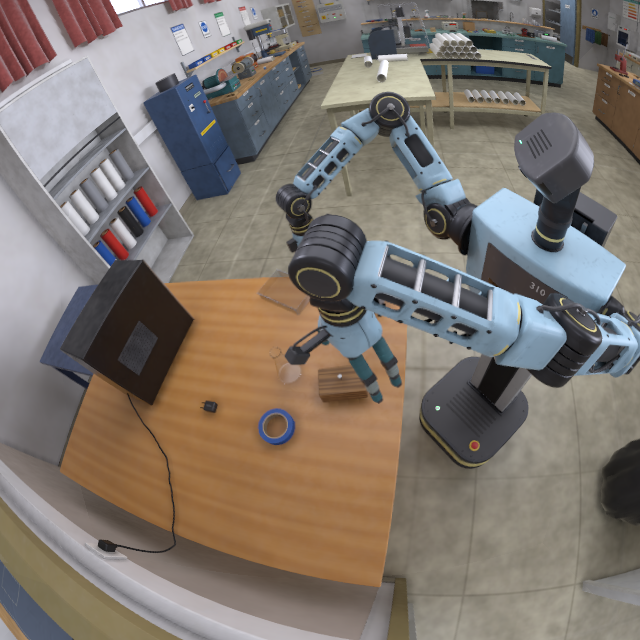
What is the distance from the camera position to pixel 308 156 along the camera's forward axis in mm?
3446

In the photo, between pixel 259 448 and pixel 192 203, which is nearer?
pixel 259 448

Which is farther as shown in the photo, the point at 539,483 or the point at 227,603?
the point at 539,483

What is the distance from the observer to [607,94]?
241.0 cm

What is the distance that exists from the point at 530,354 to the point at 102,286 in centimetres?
122.9

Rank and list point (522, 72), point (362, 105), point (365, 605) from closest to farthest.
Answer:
1. point (365, 605)
2. point (362, 105)
3. point (522, 72)

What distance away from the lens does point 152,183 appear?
98.81 inches

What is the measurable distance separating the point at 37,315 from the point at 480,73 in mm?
6889

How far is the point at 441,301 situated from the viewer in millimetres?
291

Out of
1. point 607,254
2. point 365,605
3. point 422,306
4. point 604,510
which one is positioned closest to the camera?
point 422,306

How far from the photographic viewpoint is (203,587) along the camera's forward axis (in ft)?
2.206

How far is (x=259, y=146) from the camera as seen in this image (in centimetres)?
362.8

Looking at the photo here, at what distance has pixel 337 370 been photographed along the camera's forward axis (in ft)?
3.211

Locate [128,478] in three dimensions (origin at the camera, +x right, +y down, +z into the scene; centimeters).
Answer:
(-70.3, 58.2, 97.3)

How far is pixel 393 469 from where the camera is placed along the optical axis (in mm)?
831

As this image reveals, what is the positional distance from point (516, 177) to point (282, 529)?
10.616ft

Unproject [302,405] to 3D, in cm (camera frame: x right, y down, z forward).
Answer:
(-5.5, 26.7, 100.5)

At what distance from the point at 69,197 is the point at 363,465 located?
8.208ft

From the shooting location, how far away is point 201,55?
10.432 feet

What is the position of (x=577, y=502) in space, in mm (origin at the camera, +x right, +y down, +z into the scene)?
(1293, 917, 1118)

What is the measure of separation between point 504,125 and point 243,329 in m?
4.002

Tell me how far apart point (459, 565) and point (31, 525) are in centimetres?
168.2
